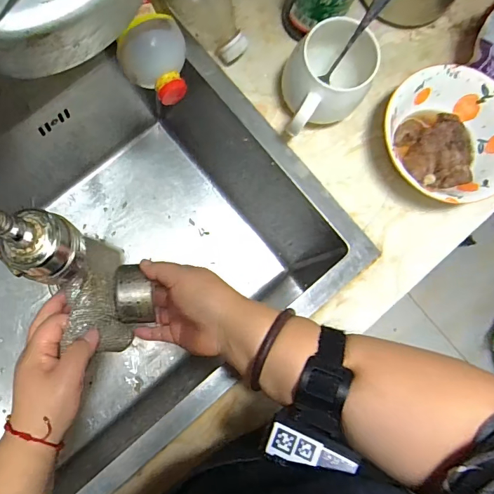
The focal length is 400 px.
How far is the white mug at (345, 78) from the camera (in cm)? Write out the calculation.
Opposite edges: (368, 29), (289, 135)
Physical size ≈ 14.4 cm
Size in the image = √((368 - 289)² + (135 - 29)²) = 132 px
Depth = focal length × physical size / size in the image = 400 × 14.4 / 132 = 43.6 cm
